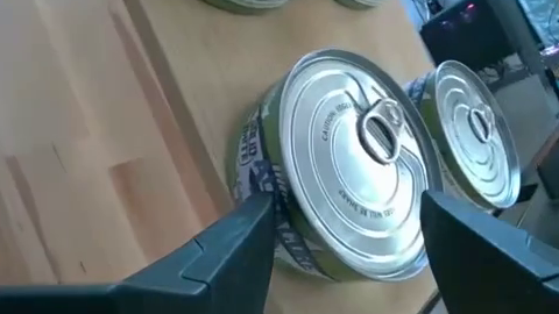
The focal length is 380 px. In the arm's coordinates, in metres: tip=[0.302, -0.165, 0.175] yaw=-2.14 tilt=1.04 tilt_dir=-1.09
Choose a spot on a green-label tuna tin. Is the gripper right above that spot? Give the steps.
Green-label tuna tin: at (335, 151)
Going straight down, the gripper lands at: (331, 214)
Error right in the image: about 0.002 m
Error up in the image: about 0.023 m
Image right, in the arm's axes = (cos(yaw), sin(yaw)) = (cos(-2.14), sin(-2.14)) = (-0.539, -0.842)
Image up, in the arm's axes = (-sin(yaw), cos(yaw)) = (0.842, -0.539)
Move = error right * image right + error up * image up = 0.002 * (-0.539, -0.842) + 0.023 * (0.842, -0.539) = (0.018, -0.014) m
Goal = tip + move = (0.302, -0.165) + (0.018, -0.014) = (0.320, -0.179) m
Distance to move = sqrt(0.018^2 + (-0.014)^2) = 0.023 m
Lined up (within 0.02 m)? 0.023 >= 0.02, so no
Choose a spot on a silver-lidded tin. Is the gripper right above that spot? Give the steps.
Silver-lidded tin: at (454, 100)
Going straight down, the gripper lands at: (331, 214)
Error right in the image: about 0.091 m
Error up in the image: about 0.082 m
Image right, in the arm's axes = (cos(yaw), sin(yaw)) = (cos(-2.14), sin(-2.14)) = (-0.539, -0.842)
Image up, in the arm's axes = (-sin(yaw), cos(yaw)) = (0.842, -0.539)
Move = error right * image right + error up * image up = 0.091 * (-0.539, -0.842) + 0.082 * (0.842, -0.539) = (0.020, -0.121) m
Goal = tip + move = (0.302, -0.165) + (0.020, -0.121) = (0.322, -0.286) m
Distance to move = sqrt(0.020^2 + (-0.121)^2) = 0.123 m
Lined up (within 0.02 m)? 0.123 >= 0.02, so no
